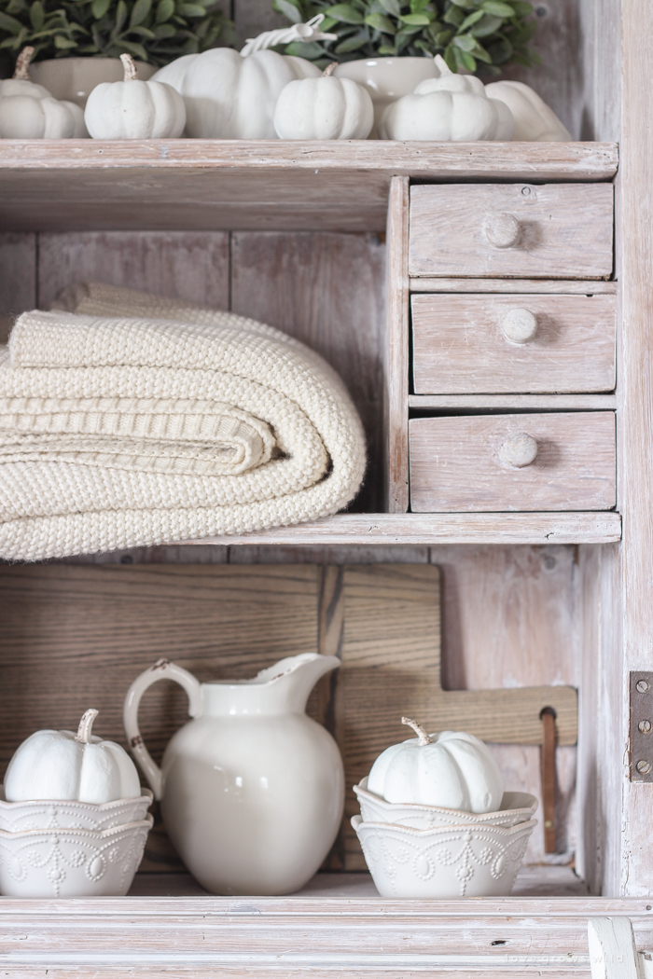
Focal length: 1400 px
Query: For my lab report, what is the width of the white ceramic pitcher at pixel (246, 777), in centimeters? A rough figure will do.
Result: 18 centimeters
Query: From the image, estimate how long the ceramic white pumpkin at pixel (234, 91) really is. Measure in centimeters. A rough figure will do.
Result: 14 centimeters
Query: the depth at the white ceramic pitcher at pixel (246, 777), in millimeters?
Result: 1179 millimeters
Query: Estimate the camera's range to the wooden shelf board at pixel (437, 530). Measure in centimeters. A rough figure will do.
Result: 114 centimeters
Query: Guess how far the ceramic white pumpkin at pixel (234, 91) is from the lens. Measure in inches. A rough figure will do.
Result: 48 inches
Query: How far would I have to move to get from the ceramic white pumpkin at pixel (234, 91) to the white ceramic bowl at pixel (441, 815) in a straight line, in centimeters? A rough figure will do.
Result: 63 centimeters
